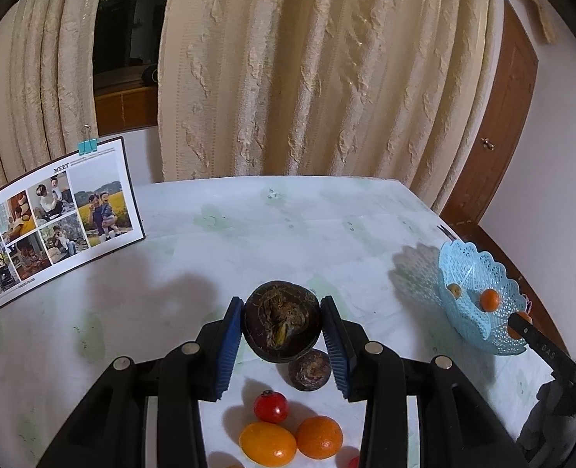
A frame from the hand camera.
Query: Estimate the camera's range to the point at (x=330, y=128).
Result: 648 mm
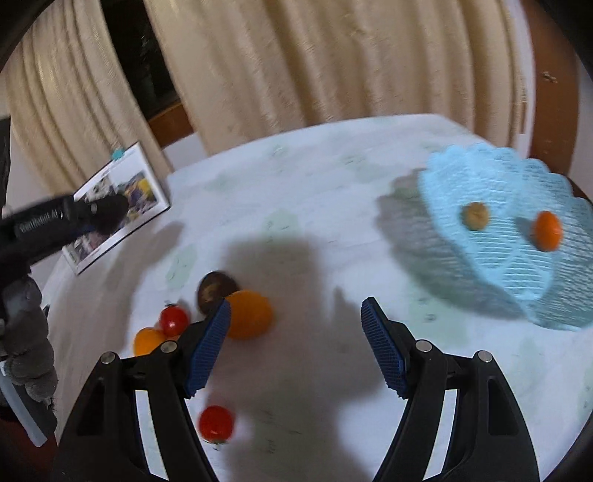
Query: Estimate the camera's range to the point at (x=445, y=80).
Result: 464 mm
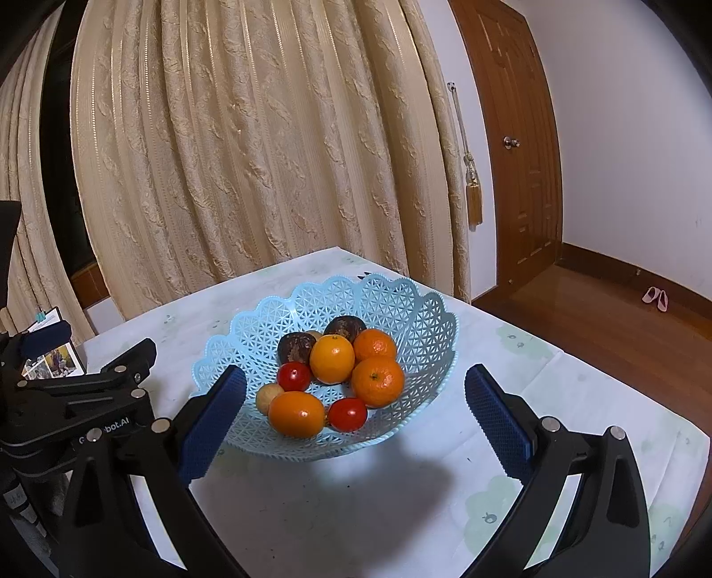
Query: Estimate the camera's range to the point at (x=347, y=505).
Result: 129 mm
